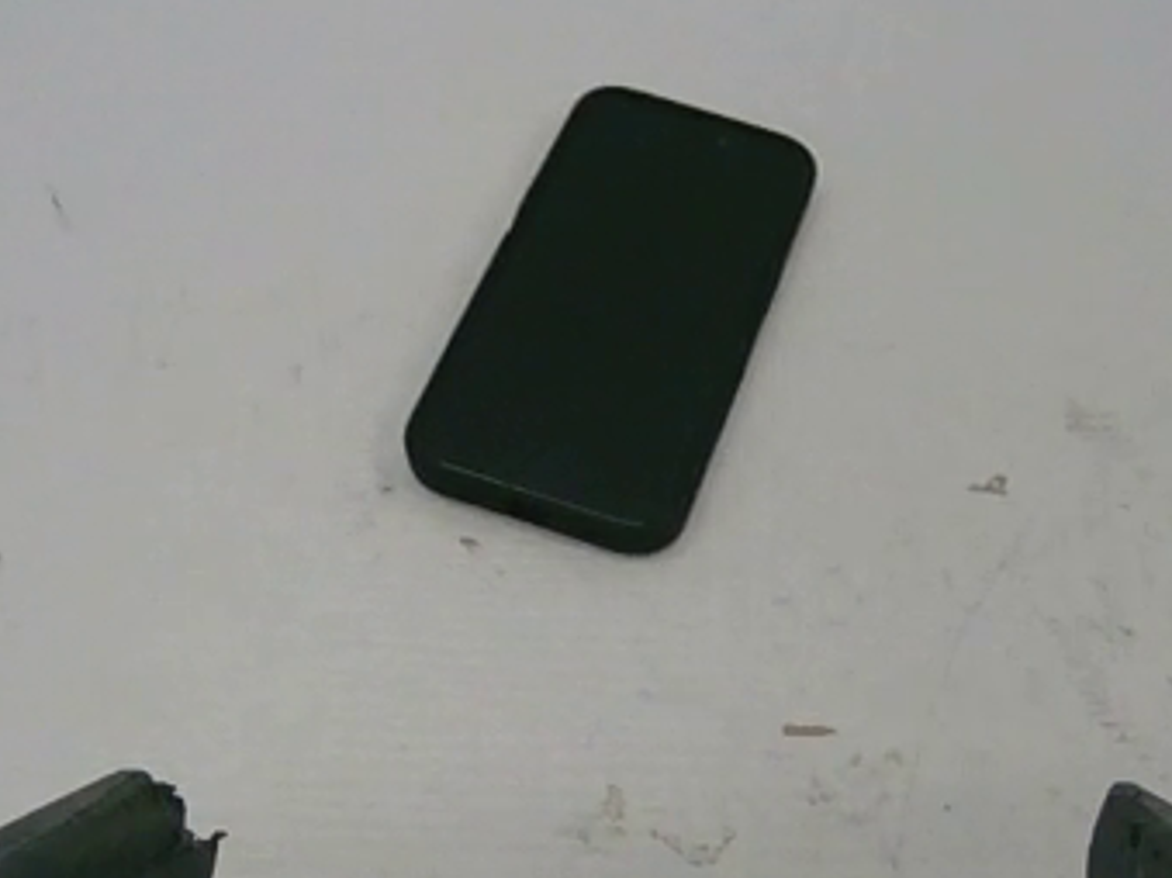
The real-world width of the phone at (592, 368) is close to 75 mm.
The phone at (592, 368) sits 397 mm from the camera.
